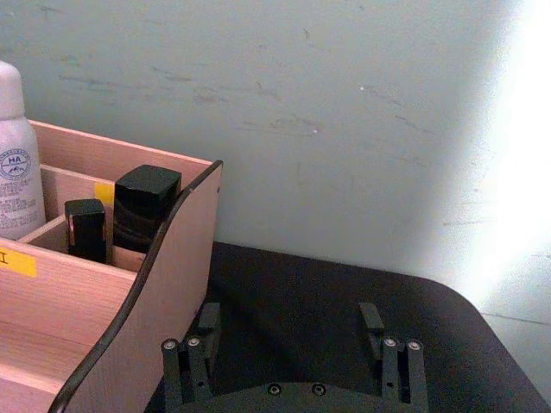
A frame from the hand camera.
distance from camera to point (243, 294)	34 centimeters
range delta point (429, 209) minus point (198, 160)	13 centimeters
the white bottle located at (15, 172) depth value	19 centimeters
range the white bottle located at (15, 172) to point (243, 294)	21 centimeters
point (450, 128) z-depth	36 centimeters
point (248, 341) distance to camera	29 centimeters
distance camera to point (247, 372)	26 centimeters
